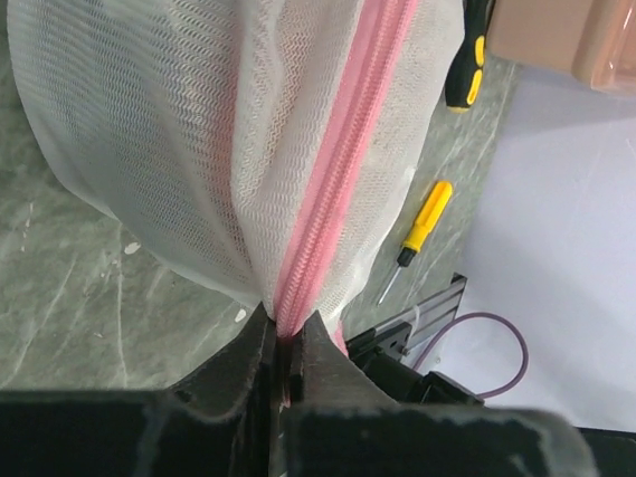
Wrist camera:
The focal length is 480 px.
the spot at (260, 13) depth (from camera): 113mm
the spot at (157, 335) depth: 266mm
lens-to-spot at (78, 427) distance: 32mm
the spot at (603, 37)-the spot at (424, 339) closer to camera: the spot at (603, 37)
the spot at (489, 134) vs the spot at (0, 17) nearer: the spot at (0, 17)
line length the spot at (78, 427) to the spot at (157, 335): 248mm
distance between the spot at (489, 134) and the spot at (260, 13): 519mm
